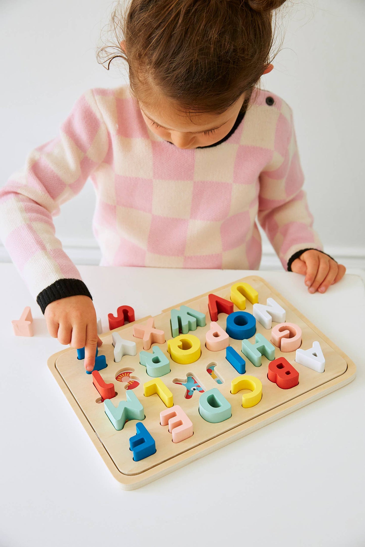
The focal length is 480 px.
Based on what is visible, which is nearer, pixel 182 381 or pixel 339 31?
pixel 182 381

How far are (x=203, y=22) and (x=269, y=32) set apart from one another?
0.36 feet

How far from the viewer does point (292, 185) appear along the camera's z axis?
2.85 feet

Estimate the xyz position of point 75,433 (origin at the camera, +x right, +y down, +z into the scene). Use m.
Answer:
(-0.11, 0.17, 0.50)

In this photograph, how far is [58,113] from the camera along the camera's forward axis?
122 cm

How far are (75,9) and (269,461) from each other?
3.31 ft

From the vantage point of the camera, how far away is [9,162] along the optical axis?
4.41 ft

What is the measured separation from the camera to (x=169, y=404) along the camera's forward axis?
0.52 m

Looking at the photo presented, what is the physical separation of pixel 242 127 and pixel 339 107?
545 mm

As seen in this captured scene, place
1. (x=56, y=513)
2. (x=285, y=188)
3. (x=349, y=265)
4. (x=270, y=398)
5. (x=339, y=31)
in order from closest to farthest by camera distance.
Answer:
(x=56, y=513) < (x=270, y=398) < (x=285, y=188) < (x=339, y=31) < (x=349, y=265)

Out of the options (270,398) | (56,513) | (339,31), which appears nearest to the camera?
(56,513)

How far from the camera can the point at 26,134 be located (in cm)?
128

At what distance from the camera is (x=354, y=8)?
40.9 inches

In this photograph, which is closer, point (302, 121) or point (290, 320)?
point (290, 320)

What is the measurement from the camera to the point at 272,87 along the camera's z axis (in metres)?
1.17

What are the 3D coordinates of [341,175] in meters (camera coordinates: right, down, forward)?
(0.45, -0.27, 1.34)

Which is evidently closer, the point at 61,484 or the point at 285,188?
the point at 61,484

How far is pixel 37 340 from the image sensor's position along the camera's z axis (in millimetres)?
625

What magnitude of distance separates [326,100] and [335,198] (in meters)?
0.32

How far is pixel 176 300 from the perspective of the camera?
69cm

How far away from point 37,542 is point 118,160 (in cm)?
55

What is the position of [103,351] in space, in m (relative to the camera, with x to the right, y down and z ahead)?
(-0.10, 0.10, 0.59)

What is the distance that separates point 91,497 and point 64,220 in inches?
44.5
